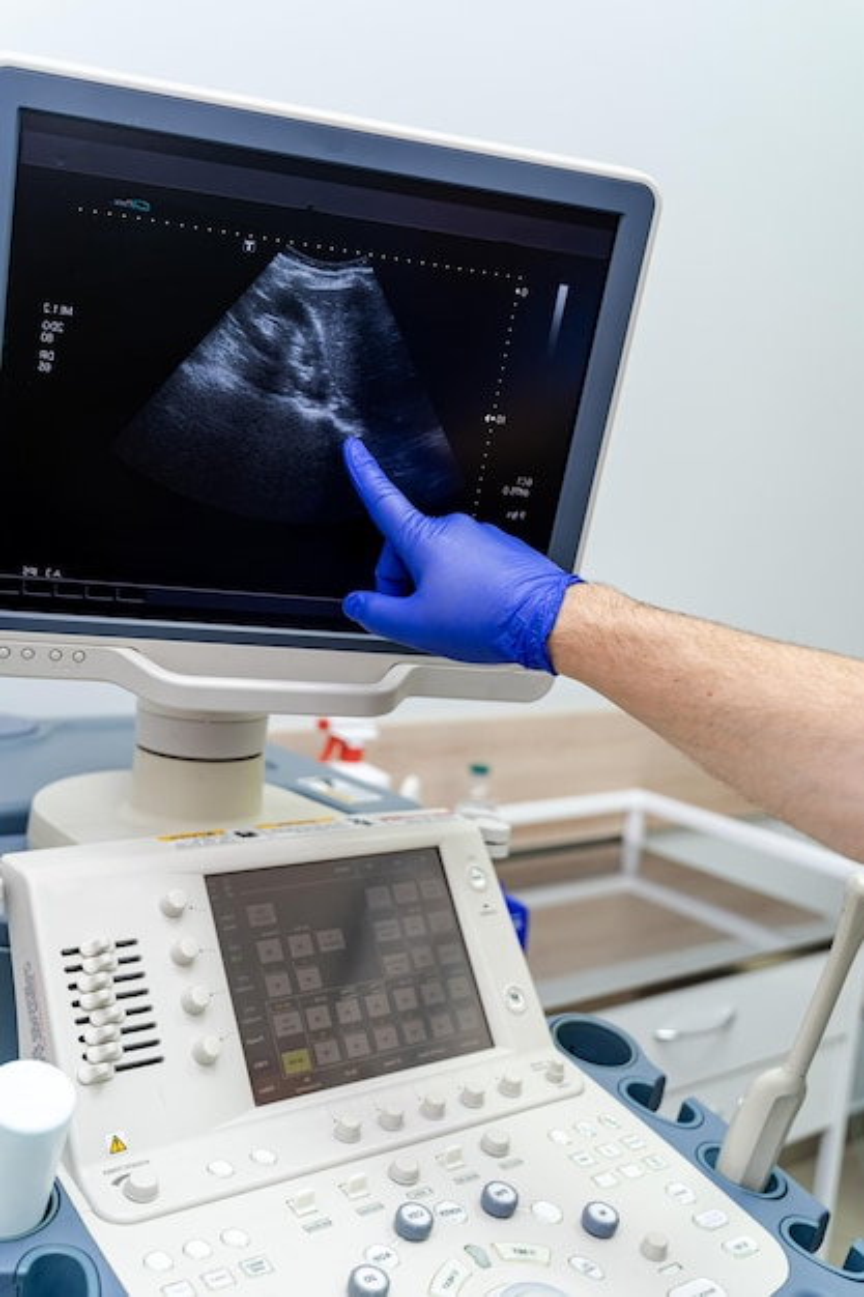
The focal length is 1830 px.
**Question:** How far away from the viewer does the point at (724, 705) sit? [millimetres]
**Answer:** About 1133 millimetres

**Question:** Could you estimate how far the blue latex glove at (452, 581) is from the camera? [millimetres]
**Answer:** About 1195 millimetres

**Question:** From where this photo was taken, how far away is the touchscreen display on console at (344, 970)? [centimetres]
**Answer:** About 117.5 centimetres

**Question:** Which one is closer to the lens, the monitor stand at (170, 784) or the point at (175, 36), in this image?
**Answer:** The monitor stand at (170, 784)

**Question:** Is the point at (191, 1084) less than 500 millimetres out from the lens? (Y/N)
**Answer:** N

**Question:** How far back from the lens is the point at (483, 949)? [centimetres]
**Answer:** About 123.0 centimetres

